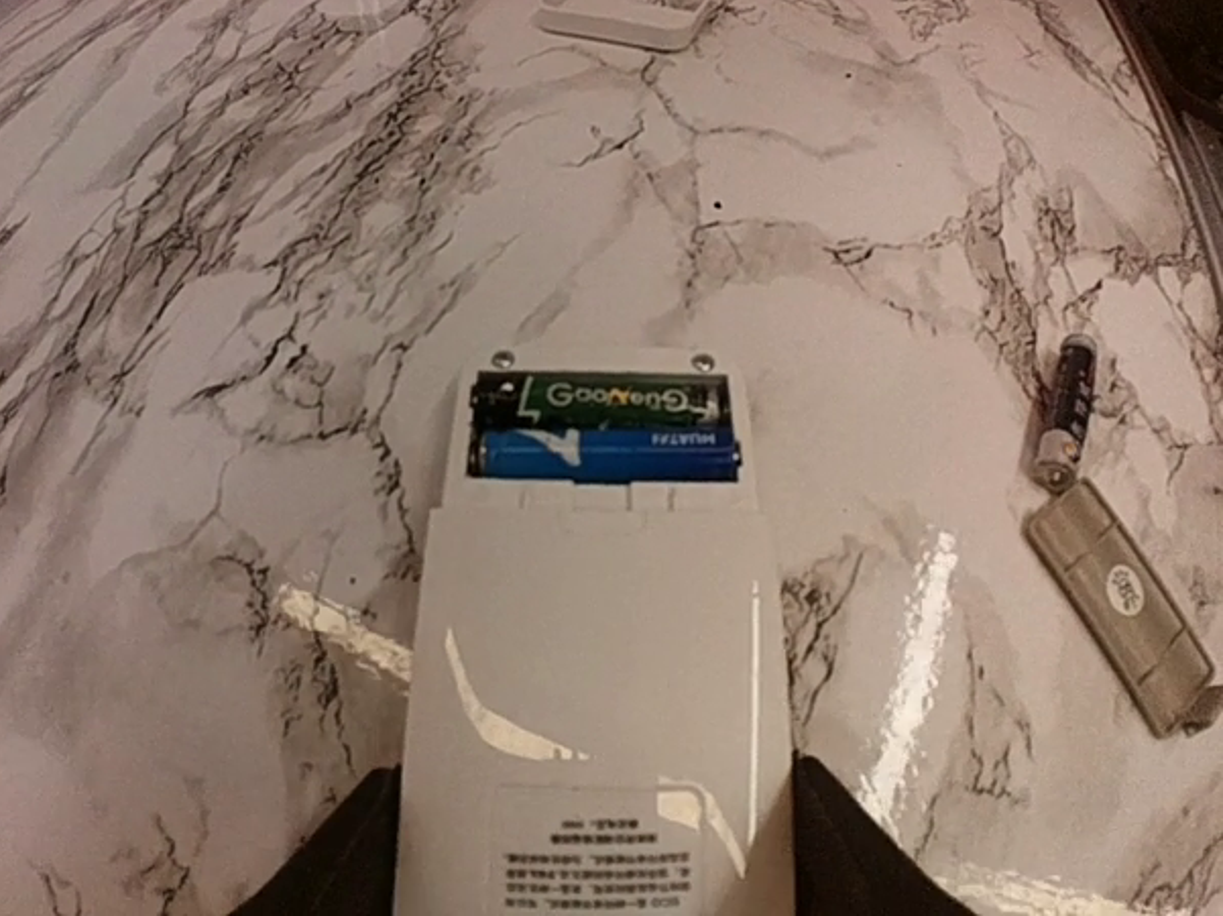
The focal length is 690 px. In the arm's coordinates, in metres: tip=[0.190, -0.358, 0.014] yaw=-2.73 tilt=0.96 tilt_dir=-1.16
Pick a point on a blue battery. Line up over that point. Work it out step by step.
Blue battery: at (686, 452)
Where the gripper would land: (591, 800)
Gap right in the image ≈ 0.018 m
Gap up in the image ≈ 0.056 m
Image right, in the arm's axes = (cos(yaw), sin(yaw)) = (cos(-2.73), sin(-2.73)) = (-0.916, -0.400)
Image up, in the arm's axes = (-sin(yaw), cos(yaw)) = (0.400, -0.916)
Move = gap right · image right + gap up · image up = 0.018 · (-0.916, -0.400) + 0.056 · (0.400, -0.916) = (0.006, -0.058) m
New position = tip + move = (0.190, -0.358) + (0.006, -0.058) = (0.196, -0.416) m
Distance to move = √(0.006² + (-0.058)²) = 0.058 m
Lined up already (within 0.02 m)? 0.058 ≥ 0.02, so no
